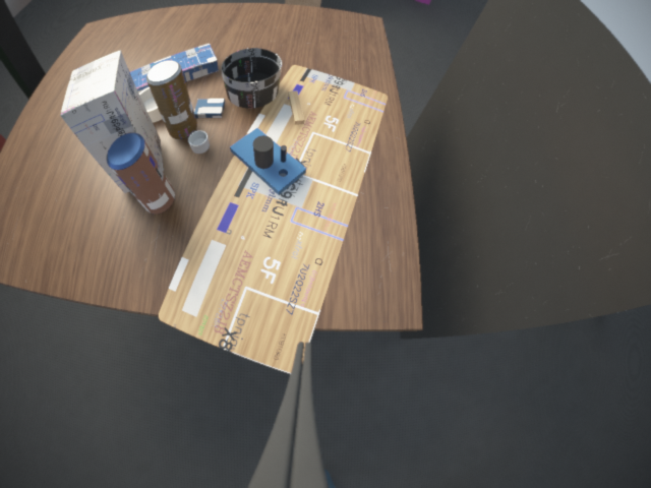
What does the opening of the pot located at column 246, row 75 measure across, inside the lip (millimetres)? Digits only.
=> 102
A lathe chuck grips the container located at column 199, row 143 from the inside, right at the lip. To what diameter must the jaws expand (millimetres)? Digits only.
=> 28
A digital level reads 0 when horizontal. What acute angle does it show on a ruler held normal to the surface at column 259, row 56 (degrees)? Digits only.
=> 2
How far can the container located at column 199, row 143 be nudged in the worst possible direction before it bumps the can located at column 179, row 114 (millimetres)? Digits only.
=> 14
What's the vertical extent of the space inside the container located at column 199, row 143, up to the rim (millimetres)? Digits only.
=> 18
